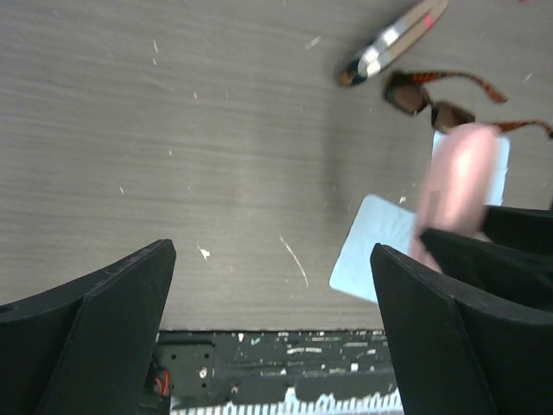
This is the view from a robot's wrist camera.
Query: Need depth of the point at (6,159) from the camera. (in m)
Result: Roughly 0.355m from the viewpoint.
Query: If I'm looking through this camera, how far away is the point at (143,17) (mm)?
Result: Close to 370mm.
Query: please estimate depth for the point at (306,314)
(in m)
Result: I'd estimate 0.461m.
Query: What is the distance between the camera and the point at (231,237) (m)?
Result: Maybe 0.424m.
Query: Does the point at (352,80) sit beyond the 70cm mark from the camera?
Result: No.
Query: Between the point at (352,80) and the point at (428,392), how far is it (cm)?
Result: Just about 36.5cm.
